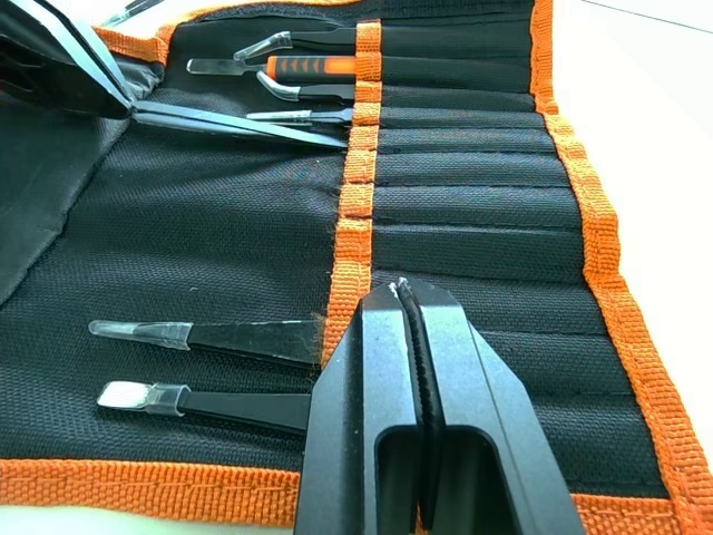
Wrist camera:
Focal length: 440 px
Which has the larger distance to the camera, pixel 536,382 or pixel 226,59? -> pixel 226,59
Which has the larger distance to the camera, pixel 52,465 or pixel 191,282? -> pixel 191,282
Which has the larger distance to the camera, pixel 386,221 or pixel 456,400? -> pixel 386,221
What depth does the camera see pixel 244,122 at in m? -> 0.148 metres
